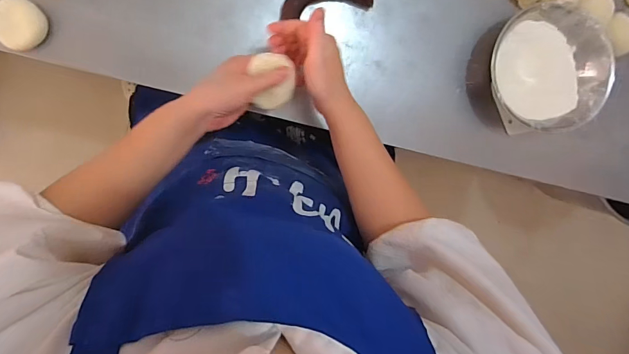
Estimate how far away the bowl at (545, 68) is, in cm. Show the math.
Edge pixels: (552, 2), (552, 131)
True span ≈ 19.9 cm
Span in the image = 131 - 2 = 129 px
Focal length ≈ 360 px
Distance from the camera = focal length · true span / span in the image = 360 · 19.9 / 129 = 55.5 cm
